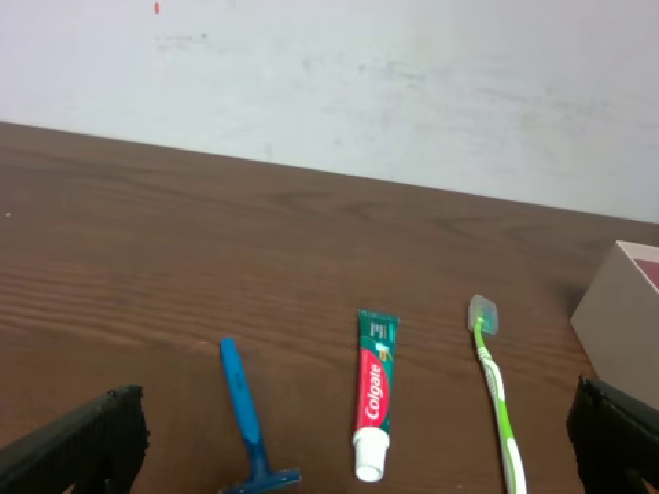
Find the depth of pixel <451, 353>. 35.2 centimetres
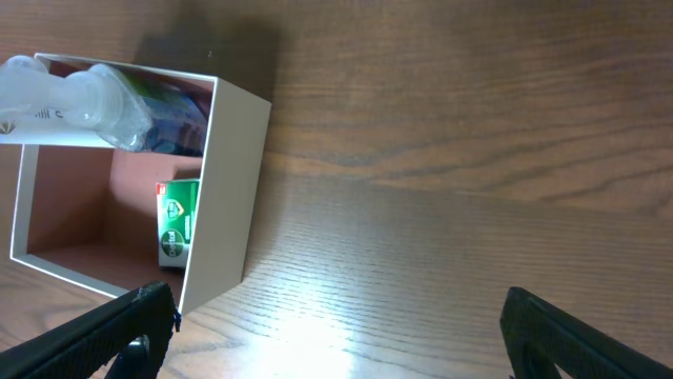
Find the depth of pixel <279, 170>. 33.8 centimetres
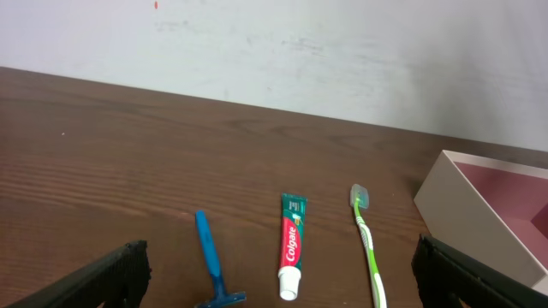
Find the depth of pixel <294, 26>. 52.4 centimetres
